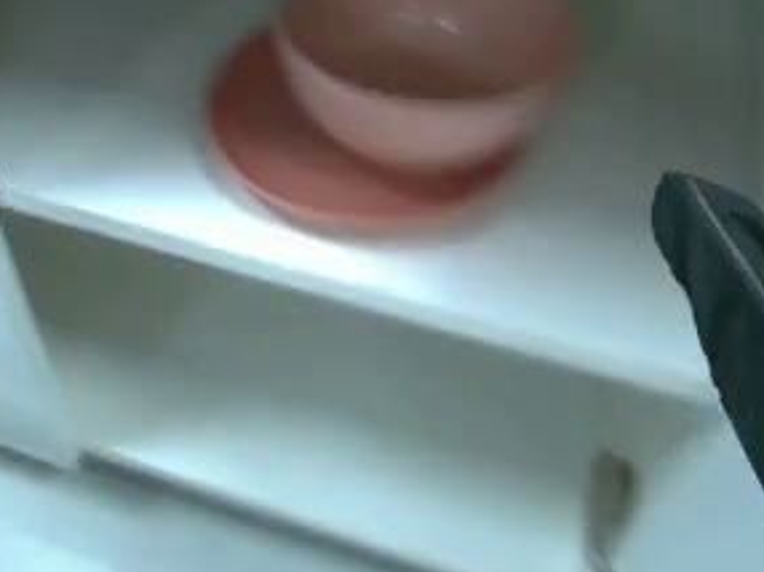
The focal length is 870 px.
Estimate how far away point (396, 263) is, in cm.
43.2
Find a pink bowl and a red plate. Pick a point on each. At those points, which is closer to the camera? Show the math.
Pink bowl: at (420, 25), depth ≈ 49.0 cm
Red plate: at (319, 185), depth ≈ 44.2 cm
Comparison: 44.2 < 49.0
Closer: red plate
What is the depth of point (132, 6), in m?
0.570
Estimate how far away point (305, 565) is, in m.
0.742
